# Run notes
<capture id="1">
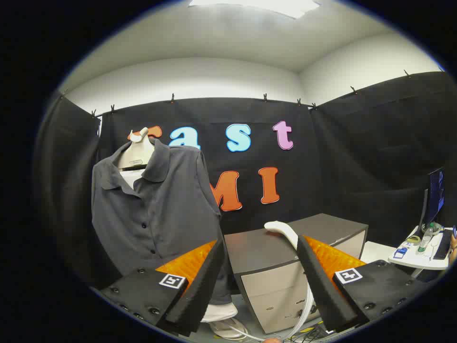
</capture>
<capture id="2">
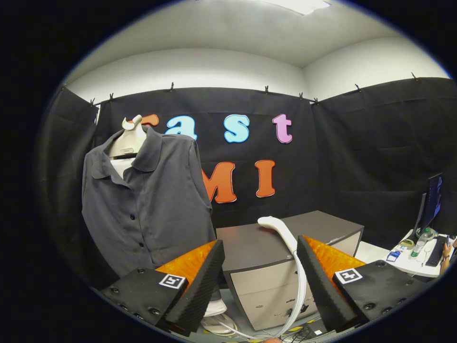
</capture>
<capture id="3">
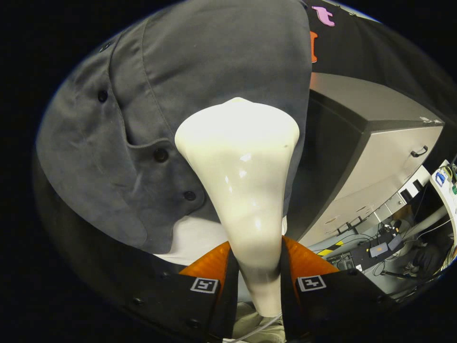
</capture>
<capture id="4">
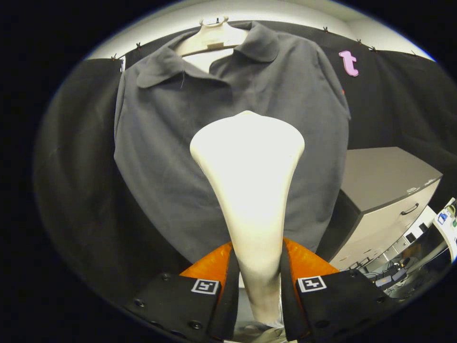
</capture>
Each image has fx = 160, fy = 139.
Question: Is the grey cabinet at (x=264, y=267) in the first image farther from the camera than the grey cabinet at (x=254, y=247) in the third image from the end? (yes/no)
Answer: no

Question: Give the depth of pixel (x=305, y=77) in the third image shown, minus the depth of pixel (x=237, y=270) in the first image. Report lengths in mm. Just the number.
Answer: -248

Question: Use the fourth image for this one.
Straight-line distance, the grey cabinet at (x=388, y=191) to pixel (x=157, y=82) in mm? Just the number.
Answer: 590

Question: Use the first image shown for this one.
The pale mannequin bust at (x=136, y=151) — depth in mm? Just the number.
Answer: 474

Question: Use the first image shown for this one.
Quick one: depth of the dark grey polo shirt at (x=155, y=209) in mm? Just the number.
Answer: 438

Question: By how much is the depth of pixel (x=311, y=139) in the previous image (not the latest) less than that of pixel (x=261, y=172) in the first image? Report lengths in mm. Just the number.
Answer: 1060

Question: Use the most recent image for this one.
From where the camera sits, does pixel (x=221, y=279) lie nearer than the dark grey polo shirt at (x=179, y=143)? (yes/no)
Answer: yes

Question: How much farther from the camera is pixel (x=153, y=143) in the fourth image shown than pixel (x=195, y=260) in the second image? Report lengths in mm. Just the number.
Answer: 151

